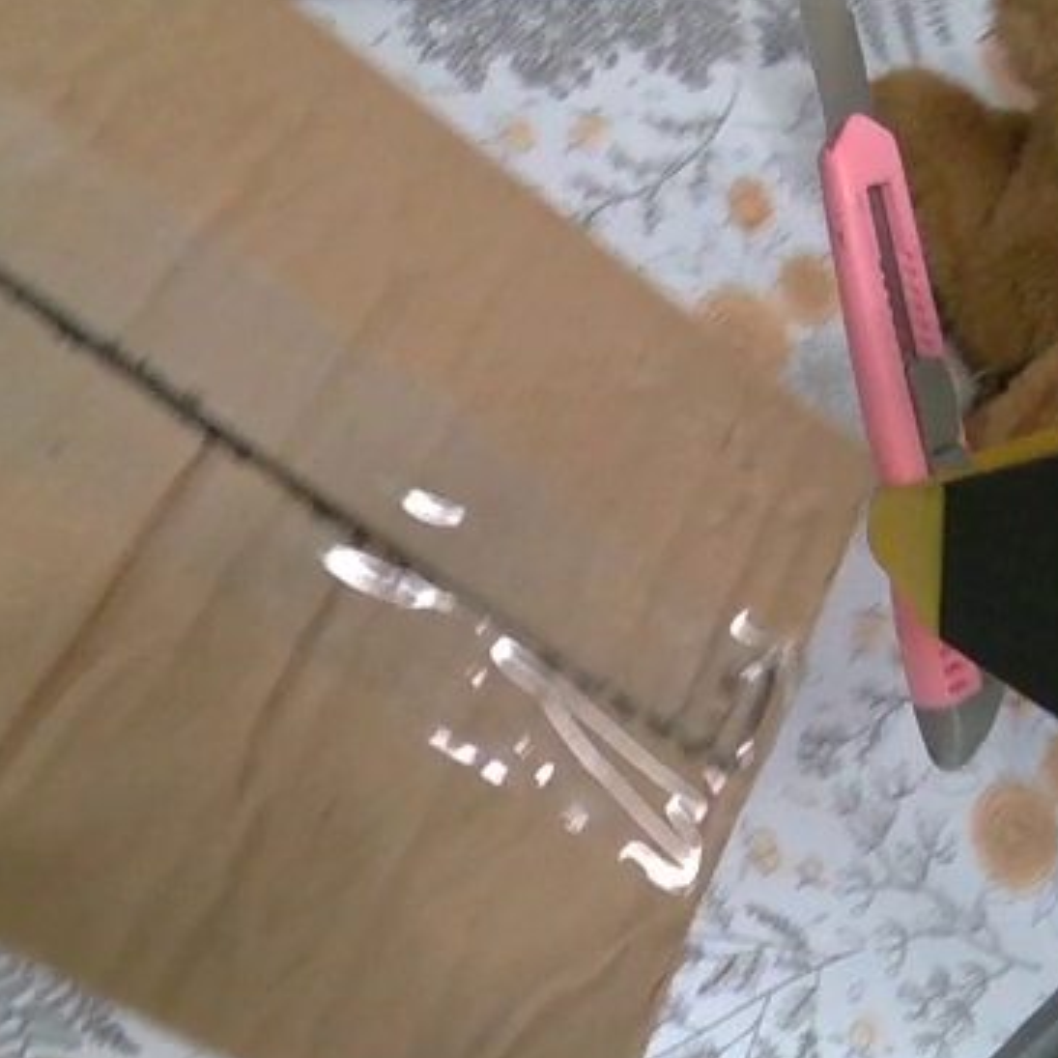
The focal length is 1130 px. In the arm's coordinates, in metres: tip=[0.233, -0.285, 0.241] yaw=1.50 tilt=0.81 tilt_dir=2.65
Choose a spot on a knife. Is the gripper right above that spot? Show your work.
Knife: at (894, 320)
Spot straight below the gripper: (350, 960)
Offset right in the picture ≈ 0.140 m
Offset up in the picture ≈ 0.140 m
Picture right, in the arm's axes = (cos(yaw), sin(yaw)) = (cos(1.50), sin(1.50)) = (0.071, 0.997)
Picture up, in the arm's axes = (-sin(yaw), cos(yaw)) = (-0.997, 0.071)
Move = offset right × picture right + offset up × picture up = 0.140 × (0.071, 0.997) + 0.140 × (-0.997, 0.071) = (-0.130, 0.150) m
Goal = tip + move = (0.233, -0.285) + (-0.130, 0.150) = (0.103, -0.135) m
Length of the move = √((-0.130)² + 0.150²) = 0.198 m
Lined up (within 0.02 m)? 0.198 ≥ 0.02, so no
